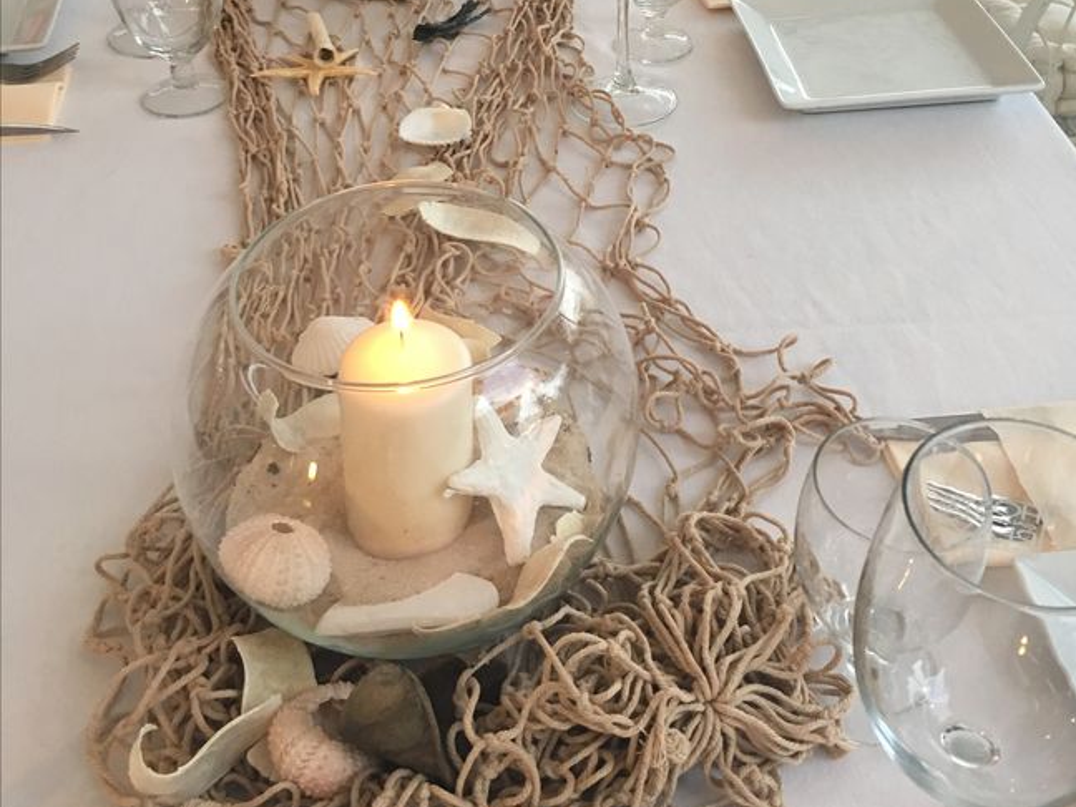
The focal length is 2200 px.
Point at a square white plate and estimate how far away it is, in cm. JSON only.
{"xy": [880, 47], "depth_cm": 163.6}
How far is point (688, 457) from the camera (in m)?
1.281
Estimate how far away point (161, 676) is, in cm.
111.0
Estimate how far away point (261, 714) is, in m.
1.084
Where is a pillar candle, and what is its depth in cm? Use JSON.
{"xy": [405, 437], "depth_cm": 108.5}
